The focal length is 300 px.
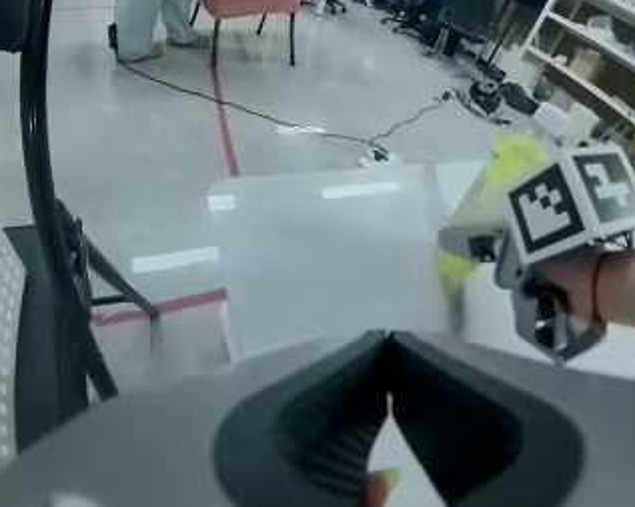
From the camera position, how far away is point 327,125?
1.299 metres

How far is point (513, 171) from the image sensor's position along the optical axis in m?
0.228

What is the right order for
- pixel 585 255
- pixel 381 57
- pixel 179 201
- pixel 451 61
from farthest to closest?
pixel 451 61 > pixel 381 57 > pixel 179 201 > pixel 585 255

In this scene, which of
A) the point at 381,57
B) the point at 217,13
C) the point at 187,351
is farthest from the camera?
the point at 381,57

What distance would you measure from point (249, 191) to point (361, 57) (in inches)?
86.67

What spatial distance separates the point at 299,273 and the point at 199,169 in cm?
80.8

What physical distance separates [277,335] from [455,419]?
219 mm

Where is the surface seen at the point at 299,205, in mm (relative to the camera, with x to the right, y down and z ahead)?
(-23, -59, 378)

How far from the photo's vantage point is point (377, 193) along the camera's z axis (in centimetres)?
42.5

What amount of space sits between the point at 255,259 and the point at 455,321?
0.757ft

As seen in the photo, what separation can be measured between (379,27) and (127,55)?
285.2 cm

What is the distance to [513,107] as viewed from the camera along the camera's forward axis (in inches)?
89.23

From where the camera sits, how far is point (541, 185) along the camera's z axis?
0.553 feet

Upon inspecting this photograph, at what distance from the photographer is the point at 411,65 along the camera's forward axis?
219.8 centimetres

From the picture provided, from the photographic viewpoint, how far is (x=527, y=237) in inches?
7.30

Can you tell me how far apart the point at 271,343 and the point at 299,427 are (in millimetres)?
202

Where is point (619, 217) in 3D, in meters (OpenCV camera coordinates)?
(0.192, -0.013, 0.135)

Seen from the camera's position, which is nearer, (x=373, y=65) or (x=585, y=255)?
(x=585, y=255)

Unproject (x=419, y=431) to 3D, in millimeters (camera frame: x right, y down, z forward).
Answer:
(31, 62, 95)

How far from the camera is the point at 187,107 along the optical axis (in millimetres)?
1153

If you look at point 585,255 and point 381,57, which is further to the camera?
point 381,57

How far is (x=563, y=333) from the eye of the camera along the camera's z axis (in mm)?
202

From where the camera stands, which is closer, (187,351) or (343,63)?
(187,351)
